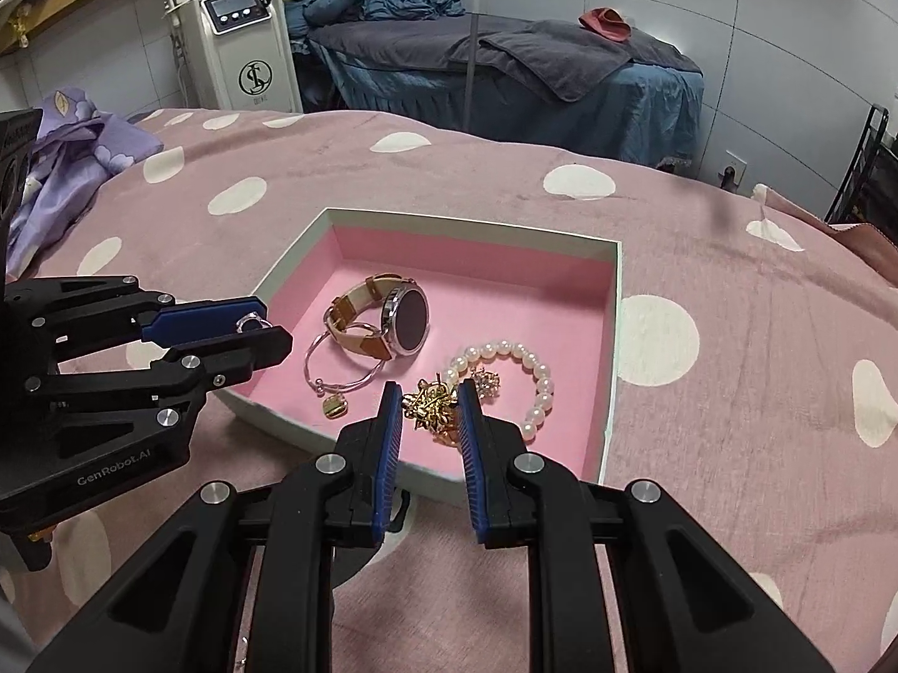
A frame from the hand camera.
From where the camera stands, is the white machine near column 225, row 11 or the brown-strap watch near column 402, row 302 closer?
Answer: Should be the brown-strap watch.
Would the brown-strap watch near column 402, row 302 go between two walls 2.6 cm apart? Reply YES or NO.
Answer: NO
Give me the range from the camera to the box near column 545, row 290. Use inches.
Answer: Around 9.4 in.
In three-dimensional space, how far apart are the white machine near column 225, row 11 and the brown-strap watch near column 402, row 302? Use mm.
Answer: I'd say 1403 mm.
